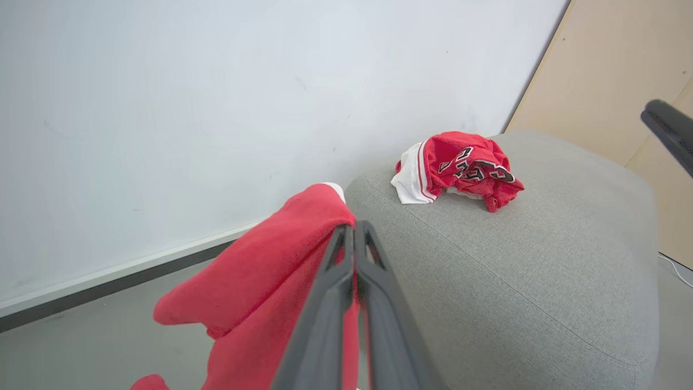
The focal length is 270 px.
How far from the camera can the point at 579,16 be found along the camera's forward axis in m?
1.17

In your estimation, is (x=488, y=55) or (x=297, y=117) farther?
(x=488, y=55)

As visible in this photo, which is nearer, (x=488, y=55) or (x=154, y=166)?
(x=154, y=166)

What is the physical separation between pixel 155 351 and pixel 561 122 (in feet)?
5.86

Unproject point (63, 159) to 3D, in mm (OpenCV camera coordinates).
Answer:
(-443, -57, 410)

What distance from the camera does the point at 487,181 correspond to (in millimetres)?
456

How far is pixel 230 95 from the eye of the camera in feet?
1.74

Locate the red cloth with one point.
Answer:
[269,285]

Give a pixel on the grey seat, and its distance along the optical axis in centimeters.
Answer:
[520, 273], 38.1 centimeters

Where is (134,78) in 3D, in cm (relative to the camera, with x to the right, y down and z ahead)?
(-33.1, -18.3, 42.2)

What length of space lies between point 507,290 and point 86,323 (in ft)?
2.50

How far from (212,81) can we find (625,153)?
1.68 metres

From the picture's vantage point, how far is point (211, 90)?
0.51 meters

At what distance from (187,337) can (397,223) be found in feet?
1.56

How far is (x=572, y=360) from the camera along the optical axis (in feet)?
1.04

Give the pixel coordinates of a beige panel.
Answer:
[621, 67]

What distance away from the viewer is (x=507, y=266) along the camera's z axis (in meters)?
0.39

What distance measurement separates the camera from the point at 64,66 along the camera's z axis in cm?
36.2

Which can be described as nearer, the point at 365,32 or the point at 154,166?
the point at 154,166

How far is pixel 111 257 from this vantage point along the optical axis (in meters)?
0.53

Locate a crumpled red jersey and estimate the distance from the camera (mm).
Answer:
(465, 168), 456 mm
